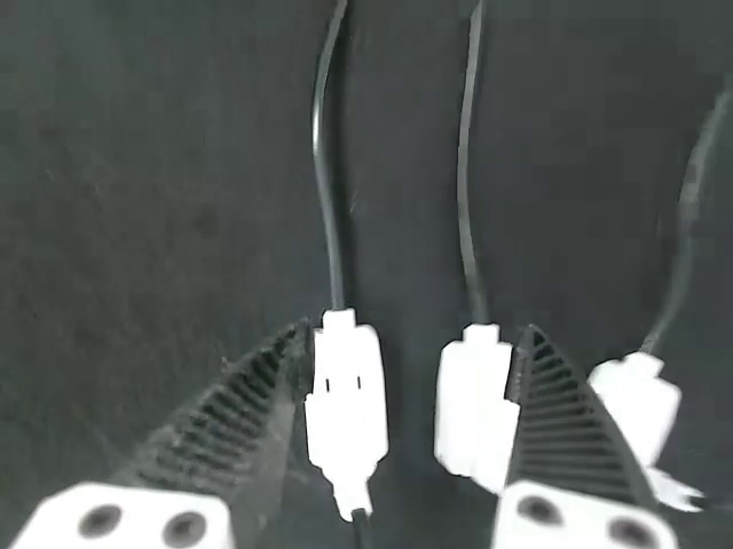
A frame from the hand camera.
Please determine how far apart the spot at (375, 215) and the spot at (299, 225) are. Report lengths in centimeters.
=> 3.2
Please determine how far apart the spot at (236, 260) and the spot at (695, 398) are. Report lengths in centimeters.
=> 21.0
Please determine how far apart the spot at (207, 499) and the spot at (644, 169) are. Report lengths in centimeters.
=> 22.5
